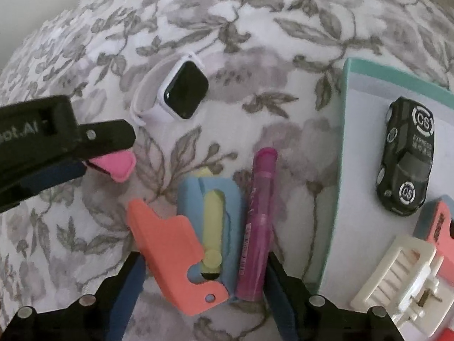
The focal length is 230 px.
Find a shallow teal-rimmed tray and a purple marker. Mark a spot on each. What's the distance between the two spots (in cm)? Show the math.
Shallow teal-rimmed tray: at (347, 194), depth ≈ 11.1 cm
Purple marker: at (256, 224), depth ≈ 10.4 cm
Difference across the image ≈ 6.0 cm
Depth difference = 11.1 − 10.4 = 0.7 cm
Straight-line distance = √(difference across the image² + depth difference²) = √(6.0² + 0.7²) = 6.0 cm
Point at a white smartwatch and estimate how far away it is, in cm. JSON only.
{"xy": [175, 91], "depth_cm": 13.5}
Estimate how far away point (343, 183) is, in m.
0.113
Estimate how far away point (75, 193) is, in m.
0.183
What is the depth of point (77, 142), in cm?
6.8
